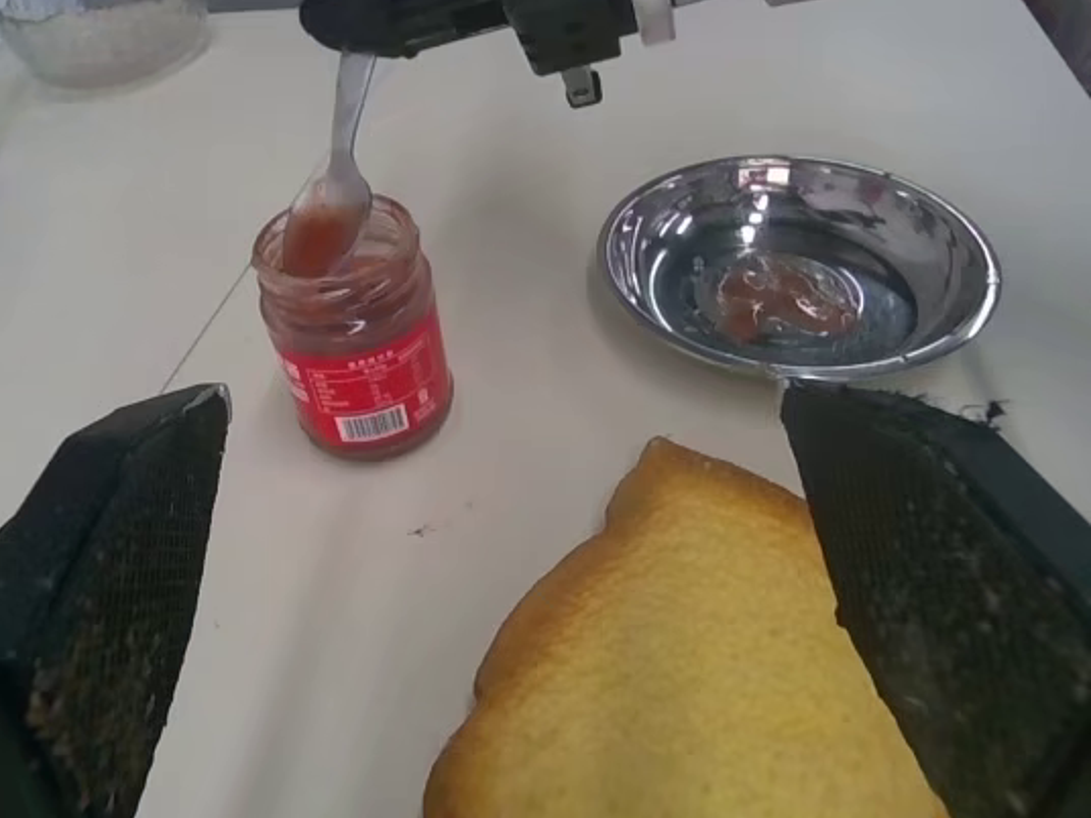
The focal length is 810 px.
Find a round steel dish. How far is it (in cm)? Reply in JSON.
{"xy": [898, 269], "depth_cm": 29.7}
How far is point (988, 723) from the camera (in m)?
0.065
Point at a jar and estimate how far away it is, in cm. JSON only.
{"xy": [355, 332], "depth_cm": 23.5}
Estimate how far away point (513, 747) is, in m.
0.177
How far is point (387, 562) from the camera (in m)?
0.243
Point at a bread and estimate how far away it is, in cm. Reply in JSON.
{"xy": [676, 676], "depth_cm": 18.5}
